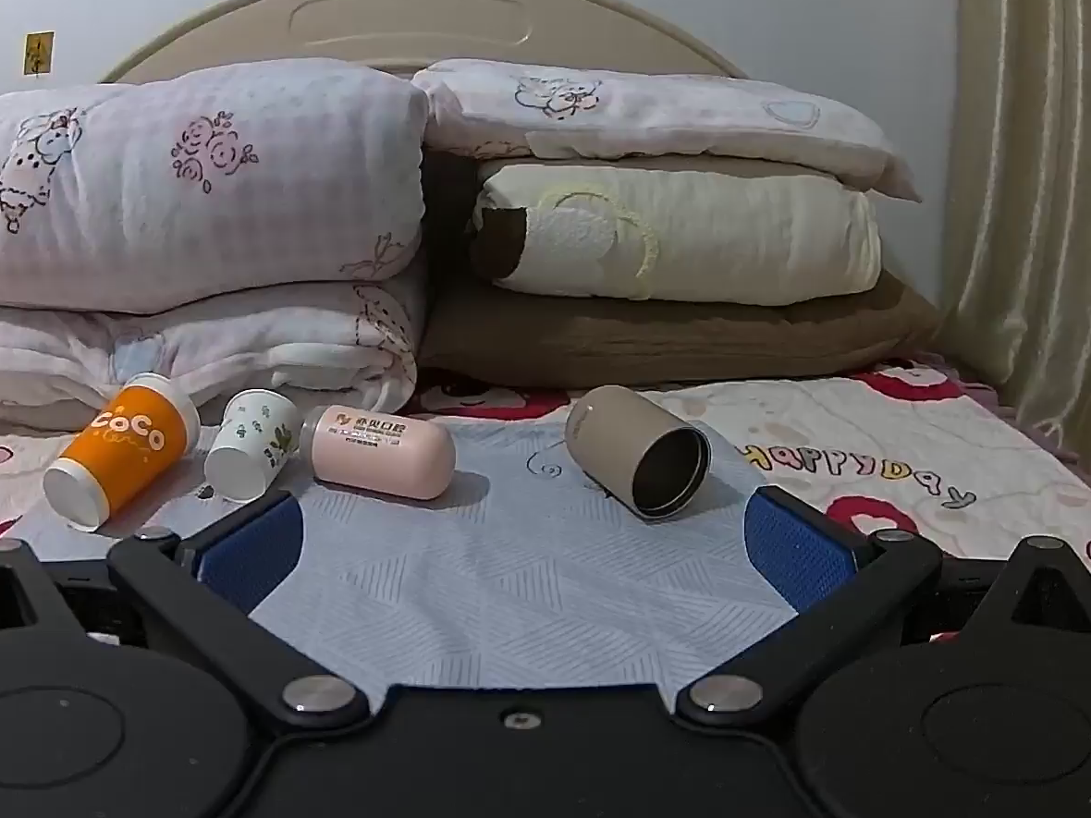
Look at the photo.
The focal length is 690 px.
Looking at the picture, would you say the orange cup @ (147, 430) is left or right of the stiffer tan cylindrical cup @ (640, 450)? Answer: left
Is the stiffer tan cylindrical cup @ (640, 450) more than 4 cm wide from edge to edge? Return a boolean. Answer: True
